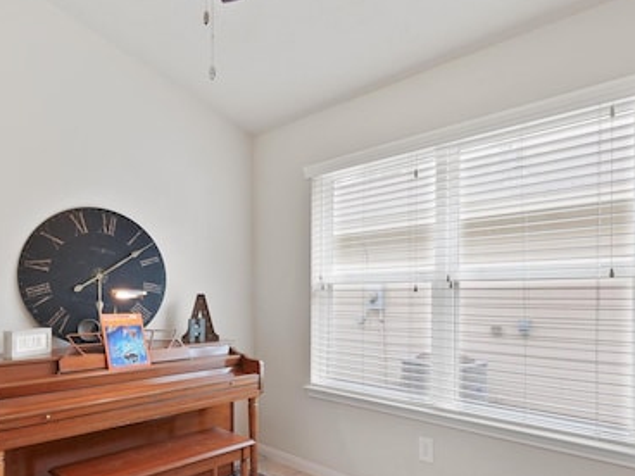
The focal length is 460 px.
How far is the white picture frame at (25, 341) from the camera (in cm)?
226.0
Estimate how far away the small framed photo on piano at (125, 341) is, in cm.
247.7
